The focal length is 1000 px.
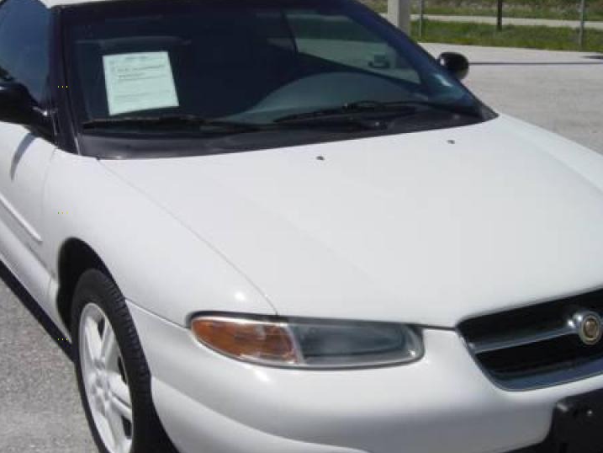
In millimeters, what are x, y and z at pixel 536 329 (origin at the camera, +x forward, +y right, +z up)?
(2669, 628, -276)

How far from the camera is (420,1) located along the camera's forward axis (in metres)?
16.3

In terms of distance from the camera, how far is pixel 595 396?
104 inches

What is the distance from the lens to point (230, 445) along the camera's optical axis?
254 cm

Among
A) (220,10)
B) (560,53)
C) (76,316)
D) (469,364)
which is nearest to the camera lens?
(469,364)

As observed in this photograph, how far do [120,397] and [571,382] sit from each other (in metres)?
1.34

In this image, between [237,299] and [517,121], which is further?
[517,121]

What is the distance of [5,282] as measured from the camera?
515 cm

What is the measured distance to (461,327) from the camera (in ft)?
8.43

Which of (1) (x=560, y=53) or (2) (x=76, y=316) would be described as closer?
(2) (x=76, y=316)

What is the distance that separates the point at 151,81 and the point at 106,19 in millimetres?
427

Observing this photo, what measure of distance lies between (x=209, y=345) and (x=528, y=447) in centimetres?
89

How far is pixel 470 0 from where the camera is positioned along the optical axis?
76.0 ft

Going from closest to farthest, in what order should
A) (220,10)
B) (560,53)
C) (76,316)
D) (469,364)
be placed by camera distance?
(469,364) < (76,316) < (220,10) < (560,53)

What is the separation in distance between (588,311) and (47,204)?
6.03ft

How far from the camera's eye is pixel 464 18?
2078 cm

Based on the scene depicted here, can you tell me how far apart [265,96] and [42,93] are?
86 centimetres

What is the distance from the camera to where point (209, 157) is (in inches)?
132

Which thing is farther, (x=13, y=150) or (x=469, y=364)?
(x=13, y=150)

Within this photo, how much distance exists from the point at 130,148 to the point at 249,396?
3.94ft

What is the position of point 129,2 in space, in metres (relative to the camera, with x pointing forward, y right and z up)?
(3.96, -0.67, 0.88)

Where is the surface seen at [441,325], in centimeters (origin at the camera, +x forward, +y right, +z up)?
(255, 36, -25)

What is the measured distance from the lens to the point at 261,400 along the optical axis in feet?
8.10
